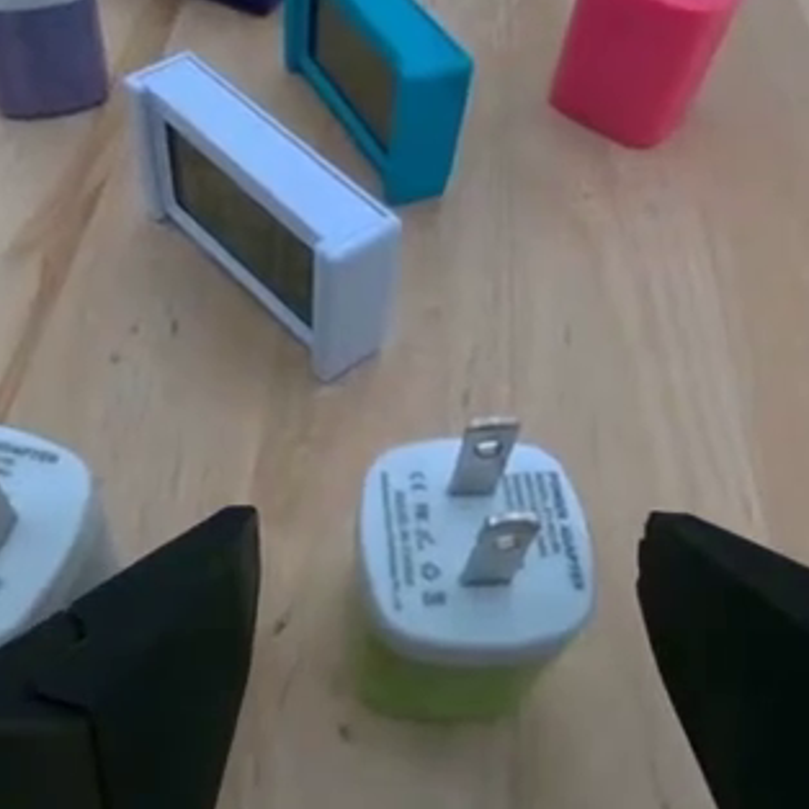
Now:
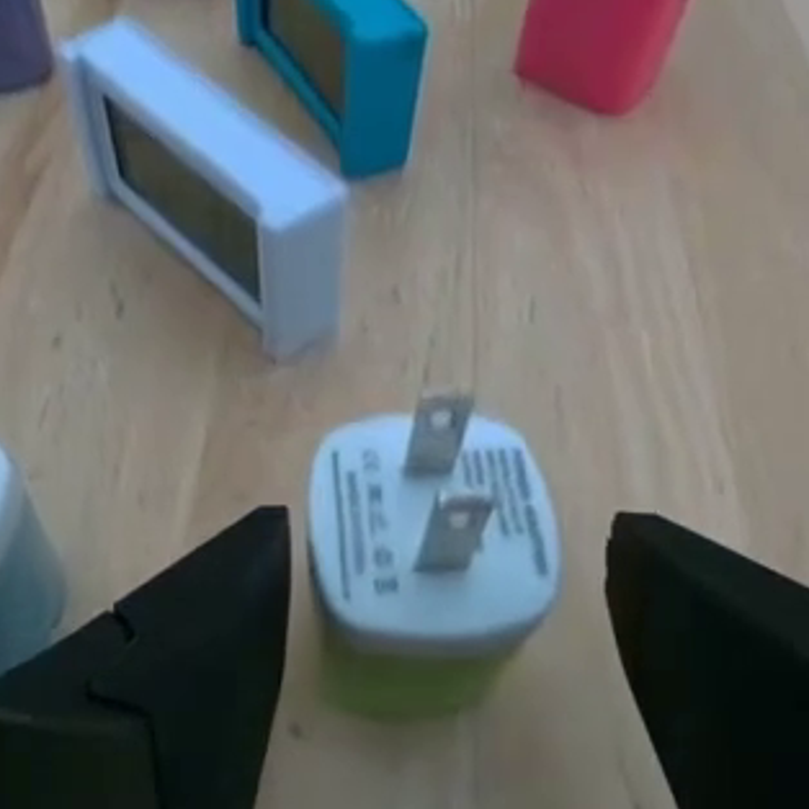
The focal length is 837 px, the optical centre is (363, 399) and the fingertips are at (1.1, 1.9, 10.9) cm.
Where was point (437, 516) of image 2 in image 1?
[484, 536]
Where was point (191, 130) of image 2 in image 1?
[247, 159]
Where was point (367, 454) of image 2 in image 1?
[414, 476]
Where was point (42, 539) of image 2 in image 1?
[109, 546]
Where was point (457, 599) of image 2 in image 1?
[500, 611]
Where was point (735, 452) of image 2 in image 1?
[761, 477]
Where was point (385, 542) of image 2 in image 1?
[432, 558]
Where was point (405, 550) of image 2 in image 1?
[451, 565]
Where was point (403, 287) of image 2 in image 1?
[443, 309]
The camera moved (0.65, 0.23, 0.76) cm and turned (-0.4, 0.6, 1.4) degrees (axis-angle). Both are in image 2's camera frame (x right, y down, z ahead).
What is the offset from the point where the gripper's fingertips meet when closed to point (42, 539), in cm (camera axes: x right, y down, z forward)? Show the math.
Match in image 1: (109, 546)
Lens distortion: small
Corrected for the turn = (109, 546) rotated by (0.4, -0.6, -1.4) degrees = (103, 547)
Parallax in x = 103 - 42 = 61 px
Pixels from centre = 103 - 363 = -260 px
Depth = (focal length × move right - pixels from centre × move ahead) / parallax = (837 × 0.65 - (-260) × 0.76) / 61 = (544.05 - (-197.6)) / 61 = 741.65 / 61 = 12.2 cm
Right of the camera = (x - centre x) × depth / focal length = (42 - 363) × 12.2 / 837 = -4.7 cm
Down from the camera = (y - centre y) × depth / focal length = (539 - 399) × 12.2 / 837 = 2.0 cm
Offset = (right, down, depth) - fingertips = (-4.7, 2.0, 12.2) - (1.1, 1.9, 10.9) = (-5.8, 0.1, 1.3) cm
Would closing now pinch that exact spot? no
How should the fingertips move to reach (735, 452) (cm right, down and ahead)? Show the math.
Match in image 1: (761, 477)
Lens distortion: small
Corrected for the turn = (761, 477) rotated by (0.4, -0.6, -1.4) degrees = (752, 461)
Parallax in x = 752 - 735 = 17 px
Pixels from centre = 752 - 363 = 389 px
Depth = (focal length × move right - pixels from centre × move ahead) / parallax = (837 × 0.65 - 389 × 0.76) / 17 = (544.05 - 295.64) / 17 = 248.41 / 17 = 14.6 cm
Right of the camera = (x - centre x) × depth / focal length = (735 - 363) × 14.6 / 837 = 6.5 cm
Down from the camera = (y - centre y) × depth / focal length = (452 - 399) × 14.6 / 837 = 0.9 cm
Offset = (right, down, depth) - fingertips = (6.5, 0.9, 14.6) - (1.1, 1.9, 10.9) = (5.4, -1.0, 3.7) cm
Would closing now pinch that exact spot? no
